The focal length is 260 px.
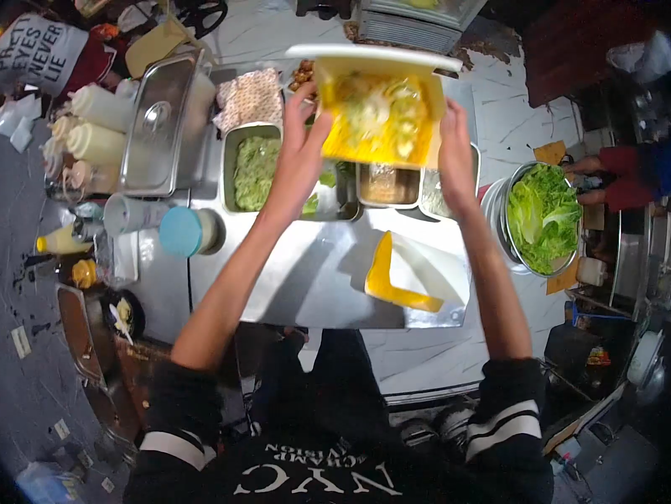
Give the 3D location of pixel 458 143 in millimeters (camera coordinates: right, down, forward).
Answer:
(154, -134, 274)

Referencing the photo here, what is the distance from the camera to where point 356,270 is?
0.573 m

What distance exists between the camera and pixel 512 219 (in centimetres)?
49.1

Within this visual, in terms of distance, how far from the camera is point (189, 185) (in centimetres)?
52.6

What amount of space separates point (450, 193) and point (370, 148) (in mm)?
119

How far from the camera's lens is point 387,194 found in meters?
0.549

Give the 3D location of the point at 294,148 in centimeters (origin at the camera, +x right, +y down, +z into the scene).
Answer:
(-4.2, -10.6, 24.8)

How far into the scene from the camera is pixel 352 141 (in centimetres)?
31.5

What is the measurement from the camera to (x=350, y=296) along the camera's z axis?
581 mm

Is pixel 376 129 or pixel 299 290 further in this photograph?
pixel 299 290

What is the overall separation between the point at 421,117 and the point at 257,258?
0.930 ft

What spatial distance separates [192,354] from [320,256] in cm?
36.2

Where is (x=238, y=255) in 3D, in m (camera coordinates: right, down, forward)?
(-0.104, 0.004, 0.263)

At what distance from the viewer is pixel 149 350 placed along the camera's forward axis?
558 millimetres

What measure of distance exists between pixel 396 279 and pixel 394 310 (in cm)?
23.5

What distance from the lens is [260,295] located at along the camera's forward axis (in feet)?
1.938

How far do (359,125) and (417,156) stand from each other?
9.4 cm

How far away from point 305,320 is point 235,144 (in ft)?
1.379

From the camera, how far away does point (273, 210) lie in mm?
254
